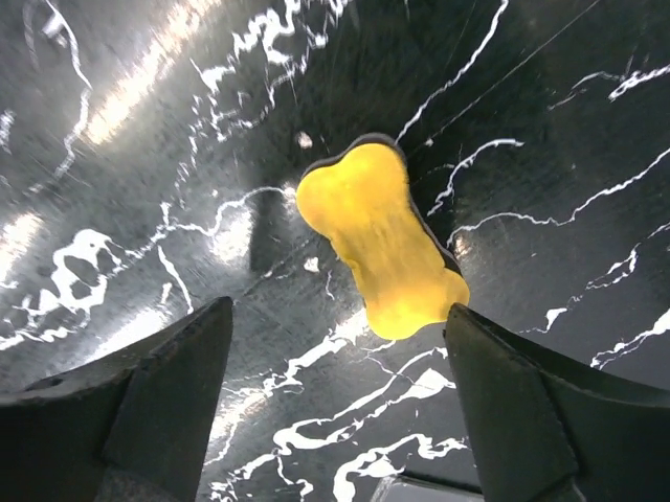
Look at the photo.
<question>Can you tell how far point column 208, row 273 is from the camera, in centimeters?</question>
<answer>17</answer>
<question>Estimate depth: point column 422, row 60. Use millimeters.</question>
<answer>131</answer>
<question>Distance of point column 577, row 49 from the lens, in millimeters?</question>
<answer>128</answer>
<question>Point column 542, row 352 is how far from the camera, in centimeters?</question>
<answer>9</answer>
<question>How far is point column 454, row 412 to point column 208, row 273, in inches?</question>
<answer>5</answer>
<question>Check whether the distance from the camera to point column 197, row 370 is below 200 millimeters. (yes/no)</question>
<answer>Yes.</answer>
